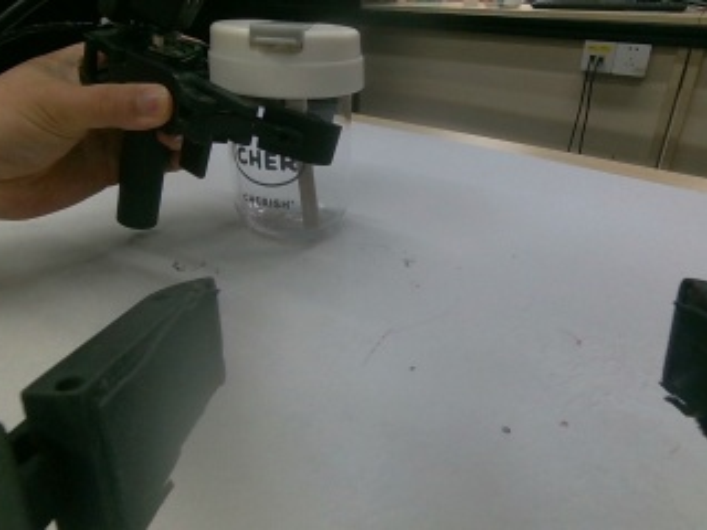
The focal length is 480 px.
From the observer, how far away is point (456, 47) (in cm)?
149.2

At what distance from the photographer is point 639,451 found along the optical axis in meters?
0.155

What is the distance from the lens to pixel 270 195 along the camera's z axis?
0.278m

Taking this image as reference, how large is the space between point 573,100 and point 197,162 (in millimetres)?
1398

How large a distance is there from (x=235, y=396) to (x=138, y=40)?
0.592ft

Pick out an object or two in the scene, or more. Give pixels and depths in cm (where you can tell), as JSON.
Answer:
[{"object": "clear jar", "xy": [288, 166]}, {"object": "white lid", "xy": [286, 56], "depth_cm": 23.2}]

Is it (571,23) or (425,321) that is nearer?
(425,321)

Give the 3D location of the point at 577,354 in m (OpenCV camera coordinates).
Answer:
(0.097, 0.039, 0.198)

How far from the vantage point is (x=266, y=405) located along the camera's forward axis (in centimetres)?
18.7

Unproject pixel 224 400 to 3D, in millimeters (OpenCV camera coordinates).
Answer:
(-49, 52, 189)

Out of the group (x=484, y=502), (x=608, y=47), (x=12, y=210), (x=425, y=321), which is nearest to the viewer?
(x=484, y=502)

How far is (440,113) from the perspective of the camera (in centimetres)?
163.4

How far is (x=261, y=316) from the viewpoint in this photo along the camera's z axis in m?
0.235

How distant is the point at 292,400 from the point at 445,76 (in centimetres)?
156.3

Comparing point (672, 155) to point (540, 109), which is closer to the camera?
point (672, 155)

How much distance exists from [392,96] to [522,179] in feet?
4.710

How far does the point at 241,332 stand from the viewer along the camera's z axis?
0.226m

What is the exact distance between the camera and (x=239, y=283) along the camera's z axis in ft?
0.859
